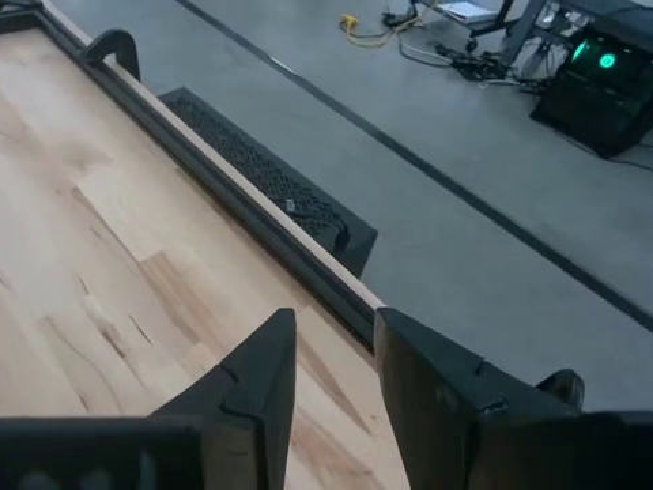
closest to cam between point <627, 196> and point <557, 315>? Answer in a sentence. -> When point <627, 196> and point <557, 315> are compared by distance to the camera, the closer is point <557, 315>.
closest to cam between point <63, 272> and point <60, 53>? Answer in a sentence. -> When point <63, 272> and point <60, 53> are compared by distance to the camera, the closer is point <63, 272>.
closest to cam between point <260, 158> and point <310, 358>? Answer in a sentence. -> When point <260, 158> and point <310, 358> are compared by distance to the camera, the closer is point <310, 358>.
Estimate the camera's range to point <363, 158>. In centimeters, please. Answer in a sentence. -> In this image, the depth of point <363, 158> is roughly 191.2 centimeters.
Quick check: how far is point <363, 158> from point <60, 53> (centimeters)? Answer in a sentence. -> The vector from point <363, 158> to point <60, 53> has a length of 147.2 centimeters.
